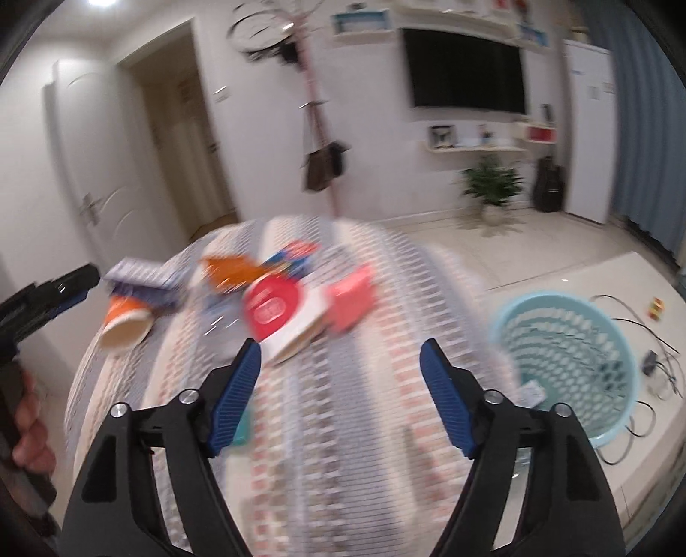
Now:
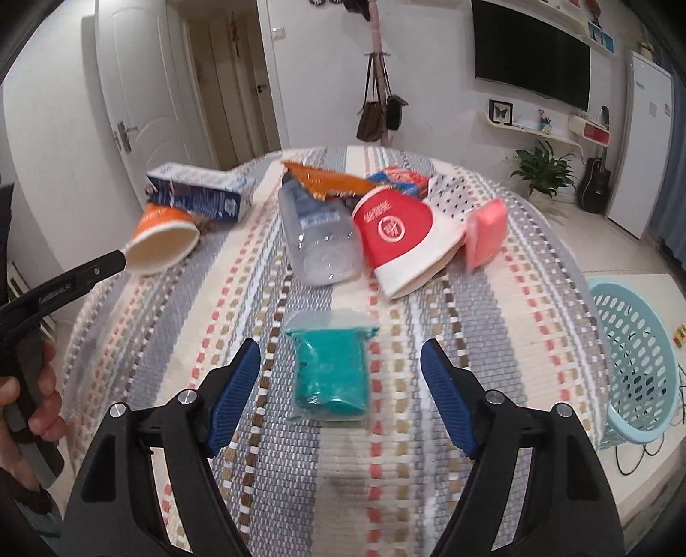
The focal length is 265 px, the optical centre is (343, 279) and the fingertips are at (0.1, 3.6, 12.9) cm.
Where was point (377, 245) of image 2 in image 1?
[258, 326]
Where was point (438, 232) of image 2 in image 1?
[306, 308]
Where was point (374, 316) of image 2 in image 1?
[262, 379]
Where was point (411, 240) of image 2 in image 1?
[284, 318]
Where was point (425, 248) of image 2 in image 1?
[293, 323]
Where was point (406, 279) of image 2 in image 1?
[278, 350]
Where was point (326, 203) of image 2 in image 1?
[226, 296]
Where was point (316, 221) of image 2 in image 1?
[214, 314]
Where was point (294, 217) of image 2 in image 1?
[207, 308]
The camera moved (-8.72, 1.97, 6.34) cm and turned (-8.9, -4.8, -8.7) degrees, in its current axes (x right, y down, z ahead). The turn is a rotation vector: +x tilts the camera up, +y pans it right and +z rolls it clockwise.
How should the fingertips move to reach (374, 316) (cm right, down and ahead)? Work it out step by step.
In image 1: (262, 379)
Lens distortion: too large to triangulate
Estimated depth ~ 17.8 cm
Right of the camera = (x - centre x) * depth / focal length = (374 - 343) * 17.8 / 265 = 2.1 cm
Down from the camera = (y - centre y) * depth / focal length = (316 - 279) * 17.8 / 265 = 2.5 cm
From the fingertips = (right, down, depth) - fingertips = (2.1, 2.5, 17.8) - (0.1, 3.6, 12.9) = (2.0, -1.1, 4.9) cm
Between the fingers? no
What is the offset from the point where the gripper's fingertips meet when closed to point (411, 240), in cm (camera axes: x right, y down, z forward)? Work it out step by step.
In image 1: (284, 318)
Lens distortion: small
With the camera's turn undone = (284, 318) rotated by (8.9, 4.8, 8.7) degrees = (305, 269)
Parallax in x = 305 - 411 = -106 px
Pixels from centre = 305 - 343 = -38 px
Depth = (focal length * move right - pixels from centre * move ahead) / parallax = (265 * (-8.72) - (-38) * 6.34) / (-106) = (-2310.8 - (-240.92)) / (-106) = -2069.88 / (-106) = 19.5 cm
Right of the camera ~ 5.2 cm
Down from the camera ~ -3.0 cm
From the fingertips = (right, down, depth) - fingertips = (5.2, -3.0, 19.5) - (0.1, 3.6, 12.9) = (5.1, -6.6, 6.6) cm
Between the fingers? no
